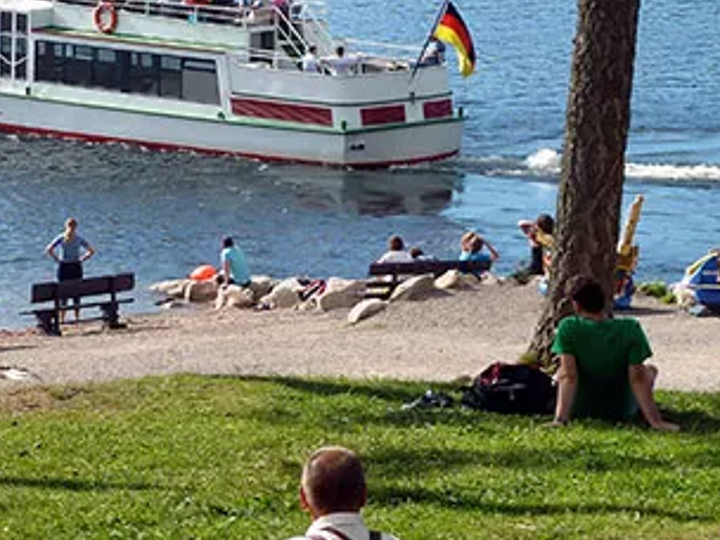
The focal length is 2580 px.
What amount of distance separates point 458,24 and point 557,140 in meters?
9.56

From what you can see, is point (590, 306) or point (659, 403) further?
point (659, 403)

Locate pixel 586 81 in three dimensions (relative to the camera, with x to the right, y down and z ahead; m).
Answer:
(1.58, -1.32, 18.29)

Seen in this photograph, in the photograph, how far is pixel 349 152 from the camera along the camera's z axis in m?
52.3

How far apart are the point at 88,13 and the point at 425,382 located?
116ft

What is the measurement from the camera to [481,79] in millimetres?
67200

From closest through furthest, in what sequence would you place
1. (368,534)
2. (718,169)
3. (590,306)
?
(368,534), (590,306), (718,169)

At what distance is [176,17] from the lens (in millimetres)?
53573

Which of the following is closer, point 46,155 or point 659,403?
point 659,403

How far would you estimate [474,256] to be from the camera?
115 ft

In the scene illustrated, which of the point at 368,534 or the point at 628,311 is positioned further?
the point at 628,311

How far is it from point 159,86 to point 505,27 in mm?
27090

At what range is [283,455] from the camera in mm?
15804

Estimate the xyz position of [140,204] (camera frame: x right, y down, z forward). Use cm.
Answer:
(-422, -125, 4965)

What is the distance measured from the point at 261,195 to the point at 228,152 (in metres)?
3.47

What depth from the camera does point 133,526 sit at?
44.8ft

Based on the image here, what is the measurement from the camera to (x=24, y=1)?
5561 cm

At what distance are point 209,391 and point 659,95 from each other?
149 ft

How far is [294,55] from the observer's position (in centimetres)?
5315

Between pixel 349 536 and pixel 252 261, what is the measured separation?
36.7 meters

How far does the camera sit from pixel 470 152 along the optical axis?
182 feet

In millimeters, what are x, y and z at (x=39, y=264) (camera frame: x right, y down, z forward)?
(-5476, -95, 43900)

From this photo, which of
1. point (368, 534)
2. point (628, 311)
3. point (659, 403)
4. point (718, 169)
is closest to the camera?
point (368, 534)
